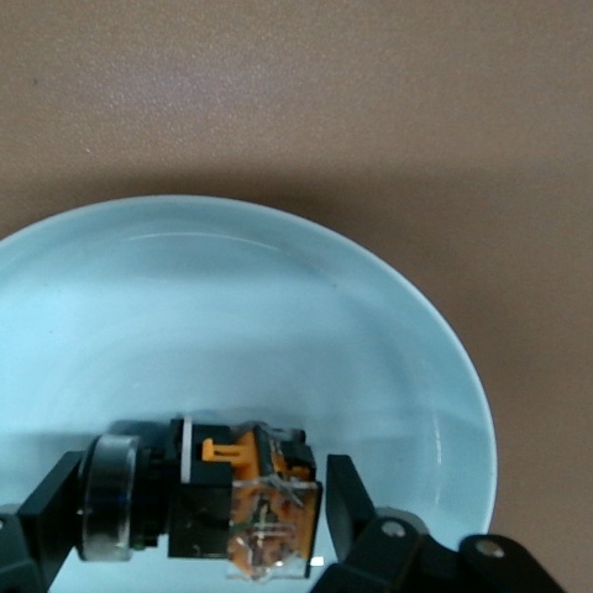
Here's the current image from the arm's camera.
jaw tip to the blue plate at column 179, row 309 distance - 2.4 inches.
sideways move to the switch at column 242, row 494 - 0.4 inches to the right.
